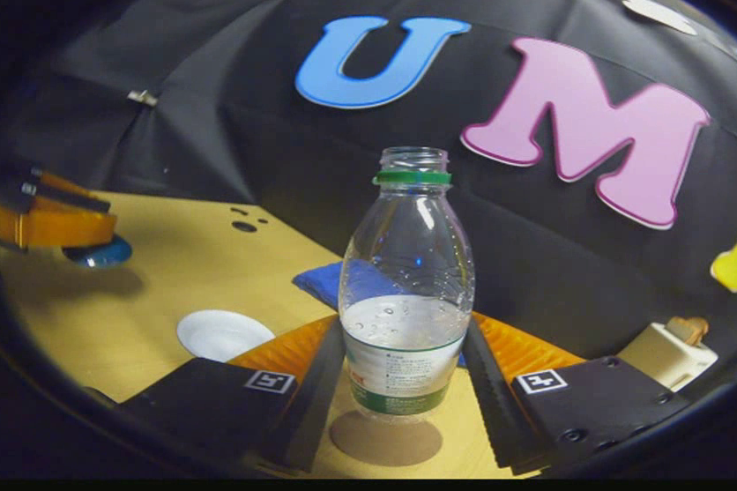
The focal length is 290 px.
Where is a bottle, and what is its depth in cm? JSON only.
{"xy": [405, 305], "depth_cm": 11.2}
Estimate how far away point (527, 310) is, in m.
0.518
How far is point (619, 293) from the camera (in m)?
0.431
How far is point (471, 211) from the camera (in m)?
0.535
